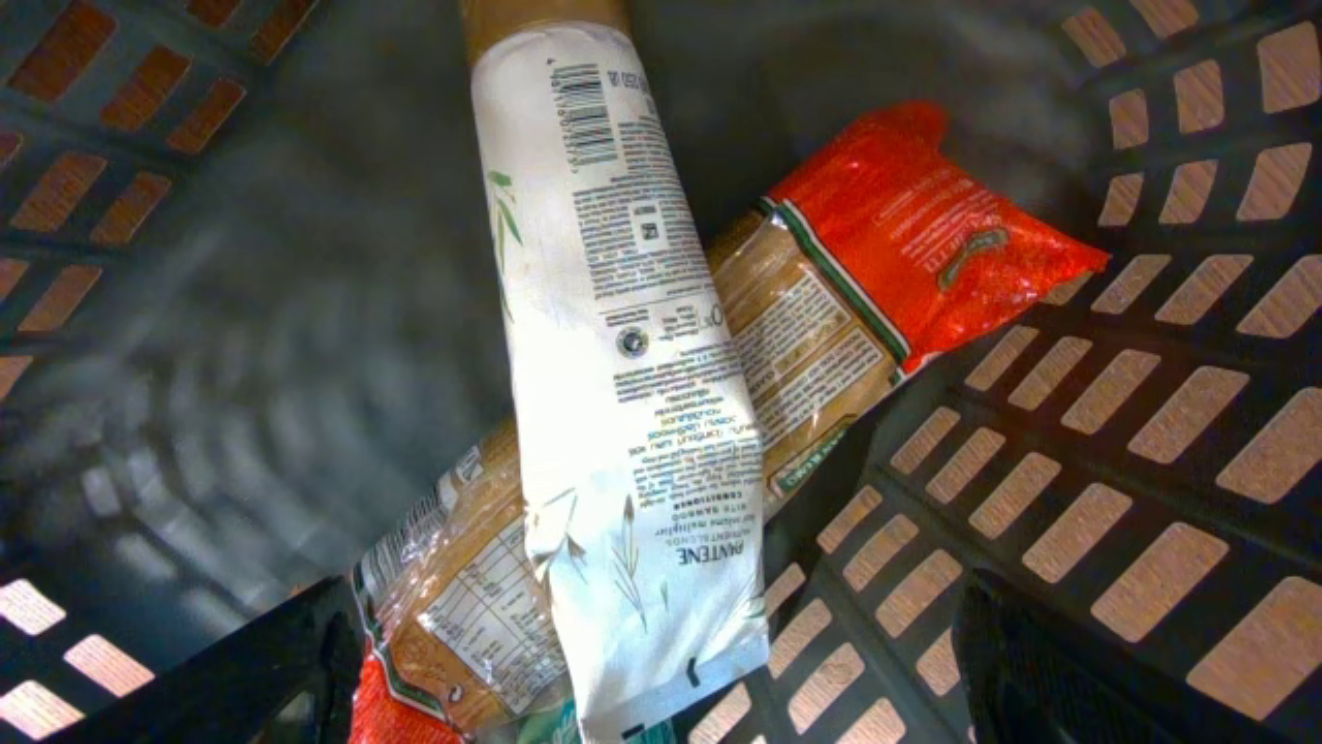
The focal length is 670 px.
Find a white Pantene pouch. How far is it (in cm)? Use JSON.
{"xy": [620, 393], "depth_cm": 17.9}
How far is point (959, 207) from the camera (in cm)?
18.3
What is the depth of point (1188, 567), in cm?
13.0
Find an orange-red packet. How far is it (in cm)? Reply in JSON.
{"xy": [868, 269], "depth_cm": 19.0}
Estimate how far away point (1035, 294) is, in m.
0.19
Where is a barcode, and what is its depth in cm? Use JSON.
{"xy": [585, 104], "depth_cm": 17.3}
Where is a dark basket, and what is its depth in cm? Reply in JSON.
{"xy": [1157, 517], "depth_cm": 14.1}
